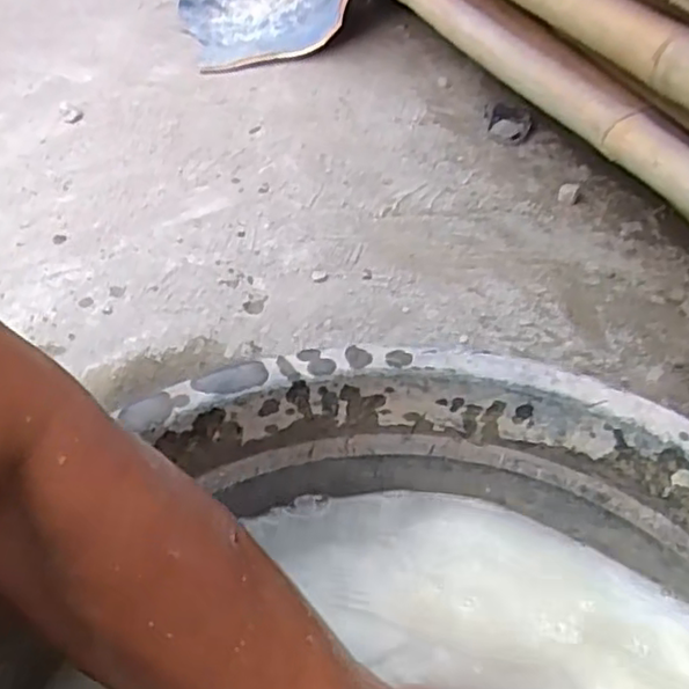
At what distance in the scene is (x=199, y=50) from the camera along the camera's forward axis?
48.92 inches

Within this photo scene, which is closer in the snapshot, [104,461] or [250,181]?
[104,461]

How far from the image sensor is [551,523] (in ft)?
1.58

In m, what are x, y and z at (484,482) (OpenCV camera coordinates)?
(0.090, 0.088, 0.482)

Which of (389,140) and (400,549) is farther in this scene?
(389,140)

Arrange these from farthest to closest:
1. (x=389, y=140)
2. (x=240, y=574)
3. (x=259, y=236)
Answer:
(x=389, y=140), (x=259, y=236), (x=240, y=574)

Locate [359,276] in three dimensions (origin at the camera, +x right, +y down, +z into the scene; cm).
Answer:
(1.7, -7.6, 83.3)

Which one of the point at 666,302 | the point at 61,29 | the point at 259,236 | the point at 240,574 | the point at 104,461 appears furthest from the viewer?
the point at 61,29

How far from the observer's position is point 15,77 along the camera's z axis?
1.22 metres

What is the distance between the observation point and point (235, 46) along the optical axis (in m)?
1.22

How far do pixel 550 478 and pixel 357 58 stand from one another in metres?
0.92

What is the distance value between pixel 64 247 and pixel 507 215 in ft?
1.75

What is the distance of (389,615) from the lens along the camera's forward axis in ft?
1.48

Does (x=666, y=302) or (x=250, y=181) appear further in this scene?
(x=250, y=181)

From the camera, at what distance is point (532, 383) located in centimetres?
43.4

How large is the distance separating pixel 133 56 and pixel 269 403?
98.3 centimetres

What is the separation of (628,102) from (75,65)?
2.966ft

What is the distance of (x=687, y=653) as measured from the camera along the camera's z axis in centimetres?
42.6

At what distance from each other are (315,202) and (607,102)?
36.1cm

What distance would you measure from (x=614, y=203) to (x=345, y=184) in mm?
340

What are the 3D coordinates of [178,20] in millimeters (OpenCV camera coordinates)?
(-292, -573, 1319)

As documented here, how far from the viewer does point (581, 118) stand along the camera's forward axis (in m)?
0.74

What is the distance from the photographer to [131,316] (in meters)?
0.82
